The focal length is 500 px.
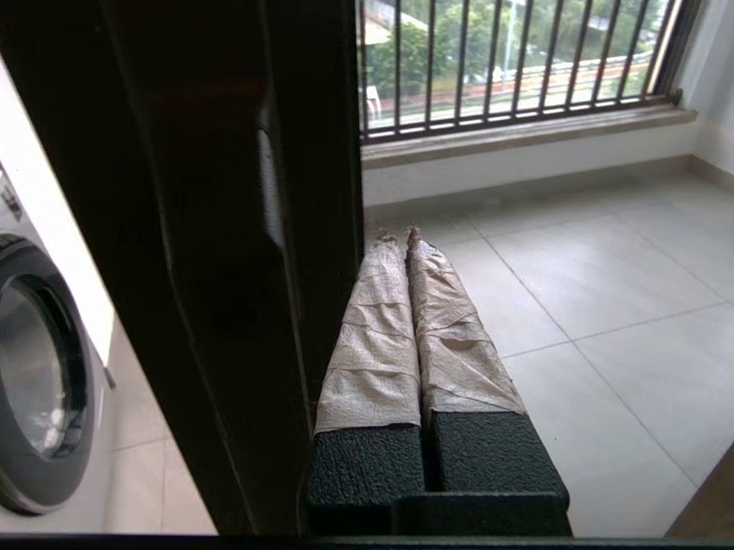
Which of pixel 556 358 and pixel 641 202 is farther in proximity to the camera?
pixel 641 202

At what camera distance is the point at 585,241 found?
7.010 feet

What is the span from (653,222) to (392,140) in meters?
1.206

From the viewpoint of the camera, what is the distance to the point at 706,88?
7.286 feet

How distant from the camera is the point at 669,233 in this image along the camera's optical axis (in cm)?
213.2

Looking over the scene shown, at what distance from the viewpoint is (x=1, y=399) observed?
0.727m

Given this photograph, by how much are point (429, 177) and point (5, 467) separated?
6.054 feet

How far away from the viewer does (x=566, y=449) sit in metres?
1.372

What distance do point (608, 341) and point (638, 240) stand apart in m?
0.657

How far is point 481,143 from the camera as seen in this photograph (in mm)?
2211

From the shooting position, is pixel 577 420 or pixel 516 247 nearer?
pixel 577 420

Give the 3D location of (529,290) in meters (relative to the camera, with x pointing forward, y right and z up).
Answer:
(1.912, 0.616, -0.060)

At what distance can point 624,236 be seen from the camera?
2161 millimetres

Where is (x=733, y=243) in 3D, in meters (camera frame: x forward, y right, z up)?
(2.044, 1.492, 0.129)

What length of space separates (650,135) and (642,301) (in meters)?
0.953

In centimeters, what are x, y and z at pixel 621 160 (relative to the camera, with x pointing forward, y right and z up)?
(241.1, 121.7, 55.2)

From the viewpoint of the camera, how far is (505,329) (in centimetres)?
175.3

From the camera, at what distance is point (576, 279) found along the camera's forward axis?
1.953 meters

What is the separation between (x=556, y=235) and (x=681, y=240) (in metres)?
0.506

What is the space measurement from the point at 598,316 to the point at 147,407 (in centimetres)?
154.2
